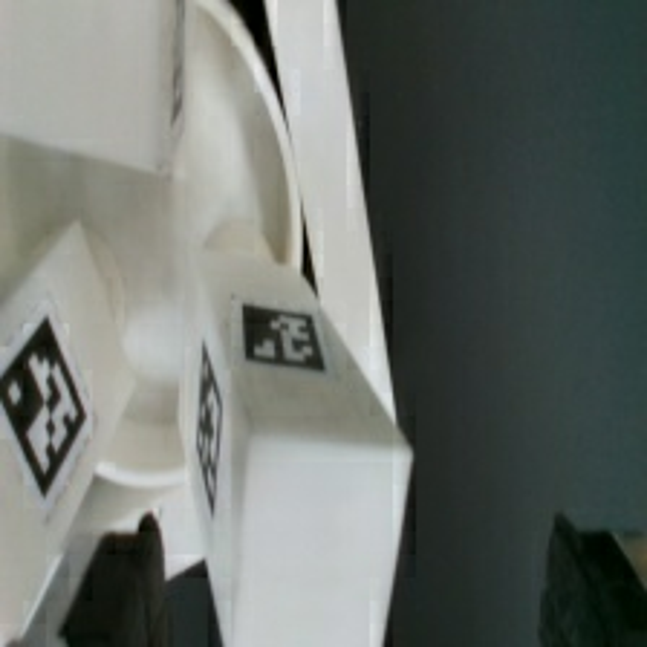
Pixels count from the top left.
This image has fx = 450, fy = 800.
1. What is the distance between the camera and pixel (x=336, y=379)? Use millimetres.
About 112 millimetres.
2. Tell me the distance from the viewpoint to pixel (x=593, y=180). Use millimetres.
About 196 millimetres.
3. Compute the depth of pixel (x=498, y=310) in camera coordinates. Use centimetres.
About 20.4 centimetres.
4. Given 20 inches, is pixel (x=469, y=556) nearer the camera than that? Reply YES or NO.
YES.
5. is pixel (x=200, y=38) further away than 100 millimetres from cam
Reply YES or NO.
YES.
